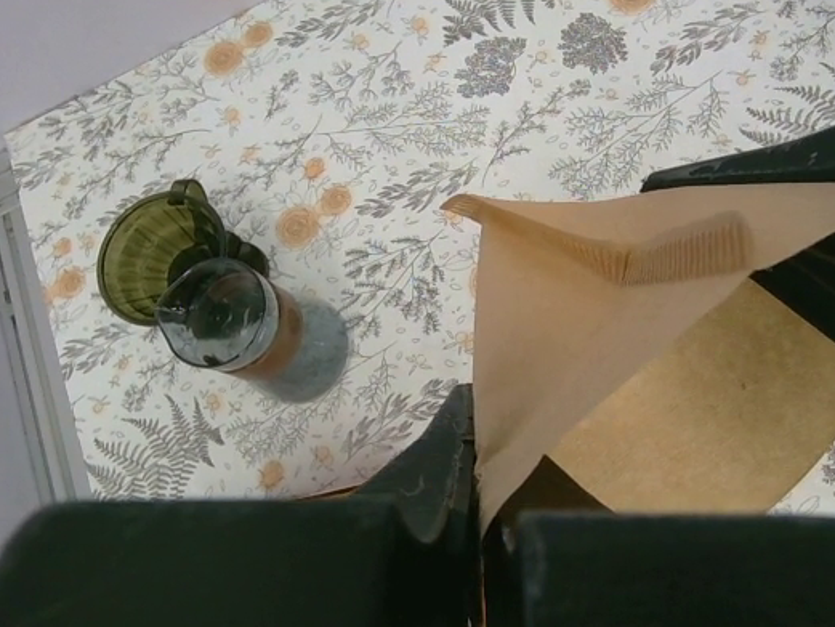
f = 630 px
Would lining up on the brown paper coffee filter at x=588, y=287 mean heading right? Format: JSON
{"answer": true}

